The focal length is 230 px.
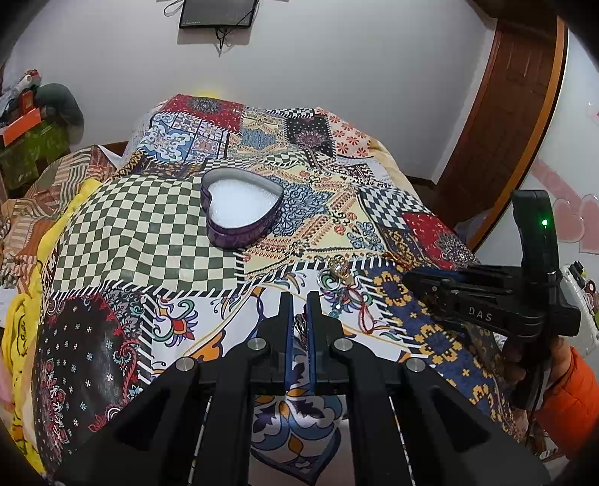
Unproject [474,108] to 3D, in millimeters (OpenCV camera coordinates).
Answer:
(1543, -1187, 1355)

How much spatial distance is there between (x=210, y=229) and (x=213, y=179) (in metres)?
0.077

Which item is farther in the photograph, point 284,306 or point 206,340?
point 206,340

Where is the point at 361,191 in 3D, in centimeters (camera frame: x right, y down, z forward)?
(9.2, -7.5, 33.0)

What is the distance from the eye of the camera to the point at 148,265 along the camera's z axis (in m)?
0.191

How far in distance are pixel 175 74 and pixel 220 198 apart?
129.0 cm

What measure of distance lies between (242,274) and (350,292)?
0.336 ft

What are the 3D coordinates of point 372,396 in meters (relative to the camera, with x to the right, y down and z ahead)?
(0.021, 0.044, 0.054)

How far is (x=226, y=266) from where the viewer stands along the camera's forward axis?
226 millimetres

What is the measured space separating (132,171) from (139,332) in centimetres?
30.5

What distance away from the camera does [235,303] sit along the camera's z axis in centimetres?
18.5

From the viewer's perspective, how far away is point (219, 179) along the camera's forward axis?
0.272m

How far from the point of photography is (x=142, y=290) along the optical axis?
0.548ft

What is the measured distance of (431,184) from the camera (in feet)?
6.717

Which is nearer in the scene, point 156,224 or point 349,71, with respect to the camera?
point 156,224

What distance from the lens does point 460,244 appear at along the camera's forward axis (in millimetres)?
353

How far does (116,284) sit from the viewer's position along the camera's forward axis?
0.512ft

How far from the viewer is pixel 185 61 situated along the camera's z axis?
0.891m

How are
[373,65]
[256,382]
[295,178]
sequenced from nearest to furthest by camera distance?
[256,382] → [295,178] → [373,65]

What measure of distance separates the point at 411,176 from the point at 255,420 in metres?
2.299

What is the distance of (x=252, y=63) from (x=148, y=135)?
1.032m

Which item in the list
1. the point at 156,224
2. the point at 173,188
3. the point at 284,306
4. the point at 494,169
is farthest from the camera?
the point at 494,169

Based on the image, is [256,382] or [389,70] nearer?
[256,382]
